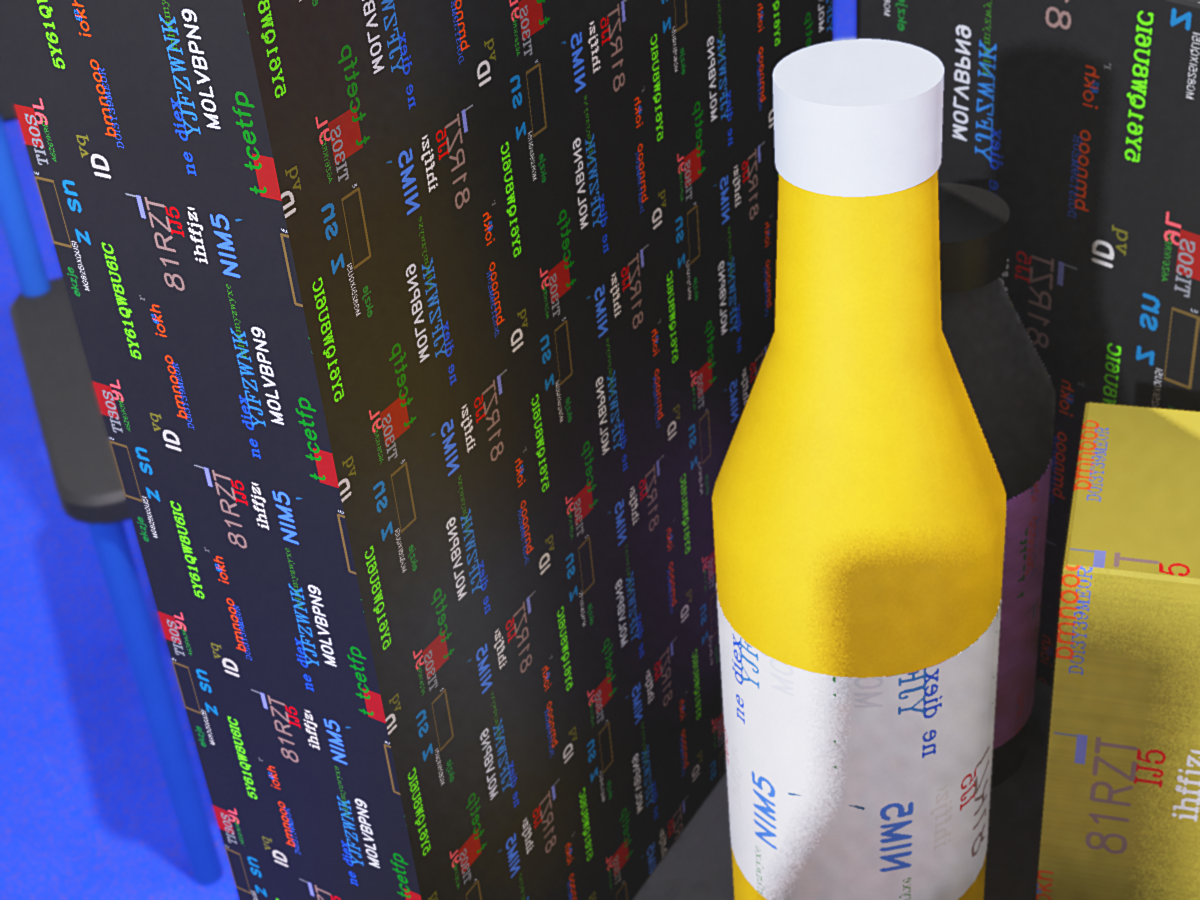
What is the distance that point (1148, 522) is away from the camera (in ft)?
1.206

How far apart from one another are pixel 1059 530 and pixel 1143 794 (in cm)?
11.4

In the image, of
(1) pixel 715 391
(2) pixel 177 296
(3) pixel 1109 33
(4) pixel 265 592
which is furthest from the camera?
(1) pixel 715 391

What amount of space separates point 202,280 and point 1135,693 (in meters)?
0.206

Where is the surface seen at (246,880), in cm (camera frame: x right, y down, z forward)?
(-8.0, 9.7, 40.7)

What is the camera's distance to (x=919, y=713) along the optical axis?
0.366m

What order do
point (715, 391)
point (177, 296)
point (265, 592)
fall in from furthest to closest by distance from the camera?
point (715, 391) → point (265, 592) → point (177, 296)

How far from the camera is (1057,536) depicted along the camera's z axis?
0.489m

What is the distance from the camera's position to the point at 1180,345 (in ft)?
1.409

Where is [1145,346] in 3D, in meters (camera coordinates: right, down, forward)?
(0.133, -0.025, 0.437)

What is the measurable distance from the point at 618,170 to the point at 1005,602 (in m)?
0.160

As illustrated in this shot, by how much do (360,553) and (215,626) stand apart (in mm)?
51

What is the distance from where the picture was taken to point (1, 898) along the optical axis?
1731 mm

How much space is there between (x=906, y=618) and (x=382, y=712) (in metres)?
0.103

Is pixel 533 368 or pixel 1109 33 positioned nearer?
pixel 533 368

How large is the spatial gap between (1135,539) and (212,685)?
0.190m

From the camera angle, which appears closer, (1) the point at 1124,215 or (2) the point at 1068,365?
(1) the point at 1124,215

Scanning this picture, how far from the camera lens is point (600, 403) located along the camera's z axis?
38.6cm

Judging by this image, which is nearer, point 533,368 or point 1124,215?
point 533,368

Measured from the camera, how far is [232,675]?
36.3cm

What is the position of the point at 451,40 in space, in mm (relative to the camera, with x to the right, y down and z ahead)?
(-25, -70, 309)

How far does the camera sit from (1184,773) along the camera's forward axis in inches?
14.93

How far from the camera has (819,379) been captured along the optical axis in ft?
1.110
